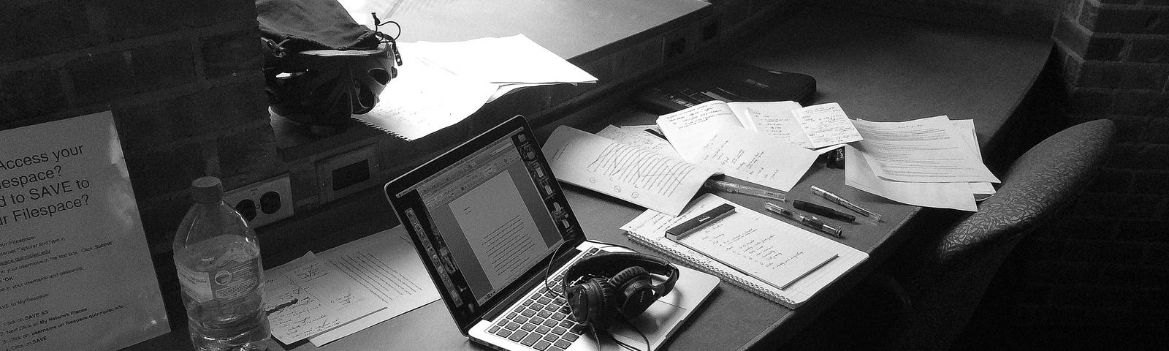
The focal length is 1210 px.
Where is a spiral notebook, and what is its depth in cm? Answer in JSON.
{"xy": [763, 222], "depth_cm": 160.6}
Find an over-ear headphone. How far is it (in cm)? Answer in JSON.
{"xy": [615, 286], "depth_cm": 135.7}
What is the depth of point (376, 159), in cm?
160.1
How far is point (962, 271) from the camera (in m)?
1.57
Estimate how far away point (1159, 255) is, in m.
2.41
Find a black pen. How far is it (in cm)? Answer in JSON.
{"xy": [806, 220], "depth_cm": 161.2}
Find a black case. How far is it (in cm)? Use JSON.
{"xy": [726, 85], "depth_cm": 208.1}
